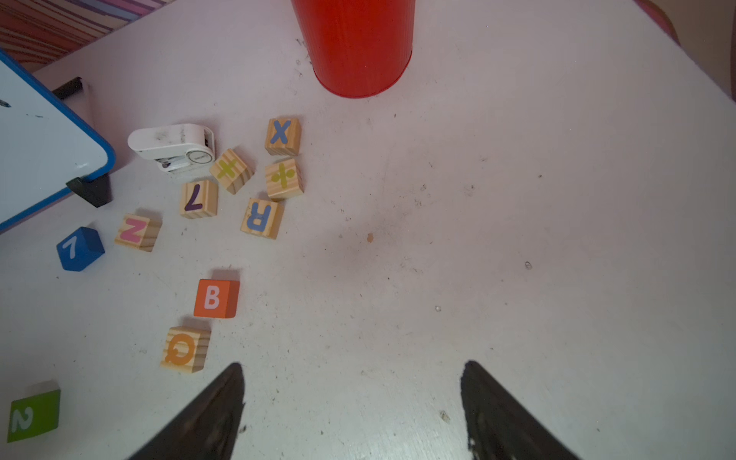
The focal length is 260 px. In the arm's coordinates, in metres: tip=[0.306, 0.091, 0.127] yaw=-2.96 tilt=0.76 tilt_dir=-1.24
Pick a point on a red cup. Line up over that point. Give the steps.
Red cup: at (358, 34)
Spot straight below the gripper: (377, 340)
Error right in the picture: about -0.006 m
Error up in the picture: about 0.214 m
Picture right, in the arm's axes = (cos(yaw), sin(yaw)) = (cos(-2.96), sin(-2.96)) = (-0.984, -0.181)
Picture up, in the arm's axes = (-sin(yaw), cos(yaw)) = (0.181, -0.984)
Move = error right * picture right + error up * picture up = -0.006 * (-0.984, -0.181) + 0.214 * (0.181, -0.984) = (0.045, -0.209) m
Goal = tip + move = (0.306, 0.091) + (0.045, -0.209) = (0.351, -0.118) m
Distance to move = sqrt(0.045^2 + (-0.209)^2) = 0.214 m
Already lined up (within 0.02 m)? 0.214 >= 0.02, so no
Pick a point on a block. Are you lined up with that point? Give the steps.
Block: at (80, 248)
Spot straight below the gripper: (377, 340)
Error right in the picture: about -0.289 m
Error up in the picture: about 0.075 m
Picture right, in the arm's axes = (cos(yaw), sin(yaw)) = (cos(-2.96), sin(-2.96)) = (-0.984, -0.181)
Picture up, in the arm's axes = (-sin(yaw), cos(yaw)) = (0.181, -0.984)
Move = error right * picture right + error up * picture up = -0.289 * (-0.984, -0.181) + 0.075 * (0.181, -0.984) = (0.298, -0.021) m
Goal = tip + move = (0.306, 0.091) + (0.298, -0.021) = (0.604, 0.070) m
Distance to move = sqrt(0.298^2 + (-0.021)^2) = 0.299 m
Lined up (within 0.02 m)? 0.299 >= 0.02, so no
